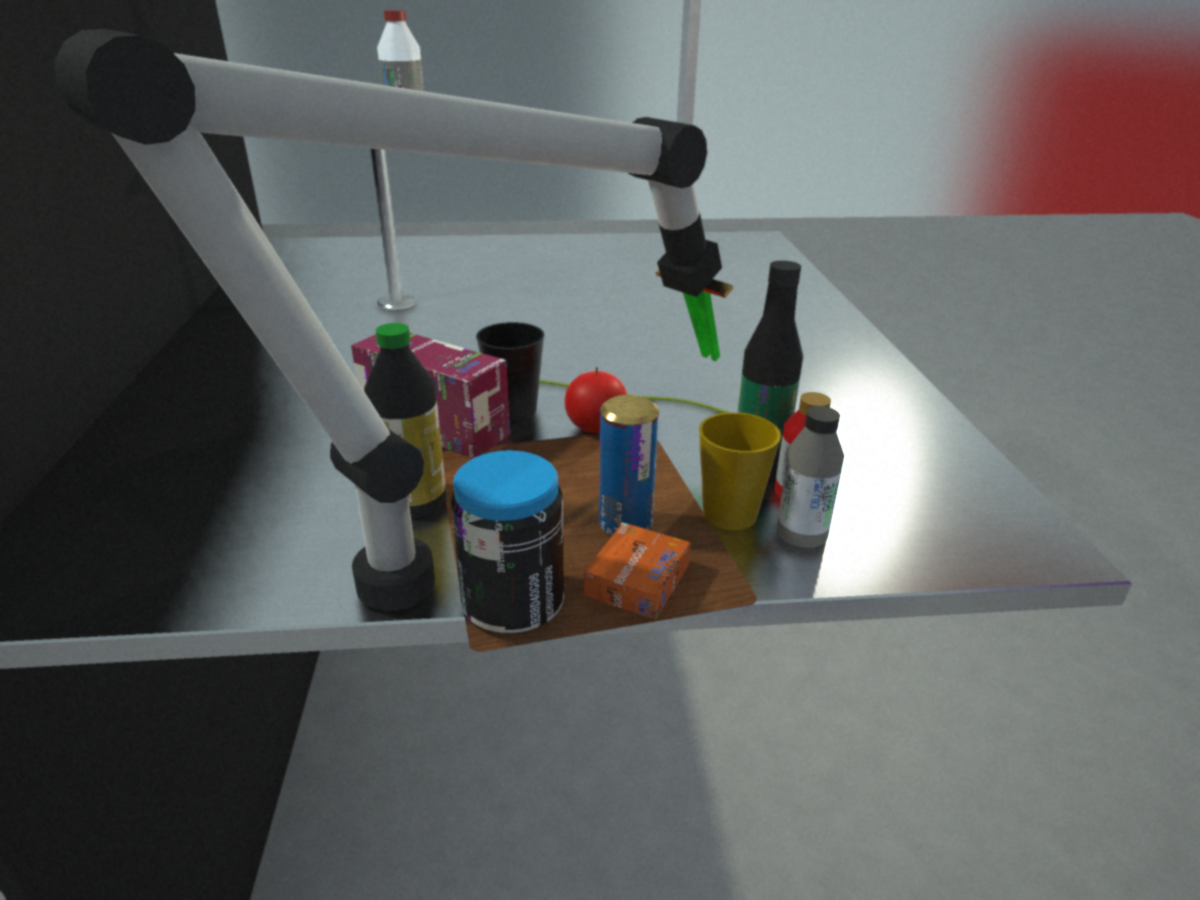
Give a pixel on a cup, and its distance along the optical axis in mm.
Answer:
[735, 470], 745 mm

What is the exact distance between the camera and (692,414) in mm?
997

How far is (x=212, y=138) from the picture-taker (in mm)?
1365

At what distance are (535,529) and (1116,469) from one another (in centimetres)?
271.2

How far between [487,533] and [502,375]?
0.327m

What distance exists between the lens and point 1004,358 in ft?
11.231

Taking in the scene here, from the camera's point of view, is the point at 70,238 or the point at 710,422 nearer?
the point at 710,422

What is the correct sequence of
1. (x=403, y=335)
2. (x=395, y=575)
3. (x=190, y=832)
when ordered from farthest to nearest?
(x=190, y=832) > (x=403, y=335) > (x=395, y=575)

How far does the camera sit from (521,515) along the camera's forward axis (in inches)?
23.80

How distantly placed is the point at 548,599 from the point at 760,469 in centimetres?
23.7

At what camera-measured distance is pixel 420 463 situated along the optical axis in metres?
0.640

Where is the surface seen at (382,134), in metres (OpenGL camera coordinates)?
(-0.140, 0.204, -0.517)

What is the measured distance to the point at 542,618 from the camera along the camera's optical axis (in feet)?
2.176

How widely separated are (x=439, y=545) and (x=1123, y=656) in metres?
1.886

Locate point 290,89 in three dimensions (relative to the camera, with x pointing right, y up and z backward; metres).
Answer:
(-0.182, 0.212, -0.471)

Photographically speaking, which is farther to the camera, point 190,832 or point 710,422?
point 190,832

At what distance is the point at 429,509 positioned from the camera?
805mm

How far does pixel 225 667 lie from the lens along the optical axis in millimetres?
1336
